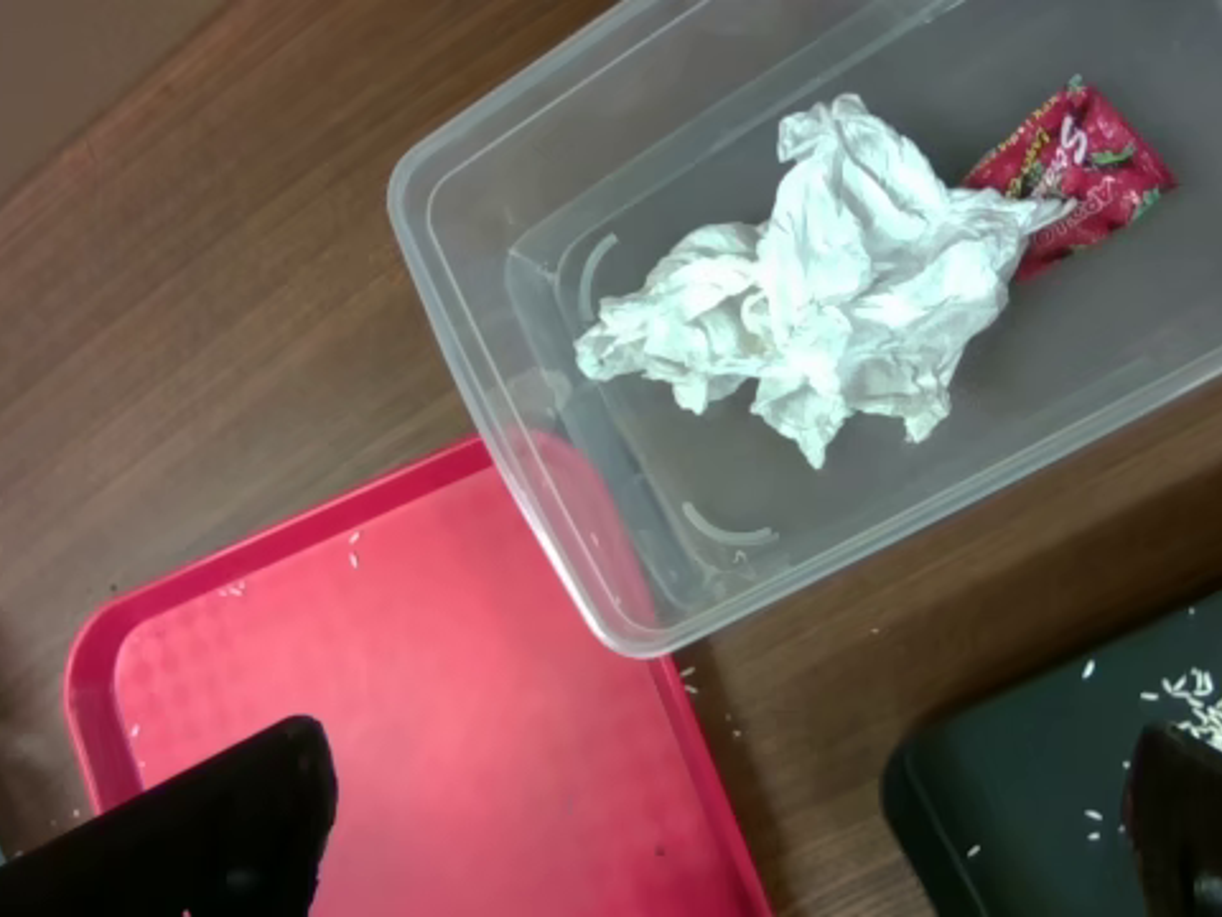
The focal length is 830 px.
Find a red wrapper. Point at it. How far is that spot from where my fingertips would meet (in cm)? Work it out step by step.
Where the fingertips would meet: at (726, 759), depth ≈ 9.5 cm
Red wrapper: at (1078, 156), depth ≈ 30.7 cm
Forward = object depth - fingertip depth = 30.7 - 9.5 = 21.2 cm
Right of the fingertips ≈ 13.1 cm
Down from the fingertips ≈ -14.7 cm
Straight-line distance = √(forward² + right² + down²) = √(21.2² + 13.1² + (-14.7)²) = 28.9 cm
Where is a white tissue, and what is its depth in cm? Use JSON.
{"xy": [828, 304], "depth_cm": 30.5}
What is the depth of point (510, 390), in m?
0.275
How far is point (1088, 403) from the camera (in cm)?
32.0
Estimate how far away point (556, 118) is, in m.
0.282
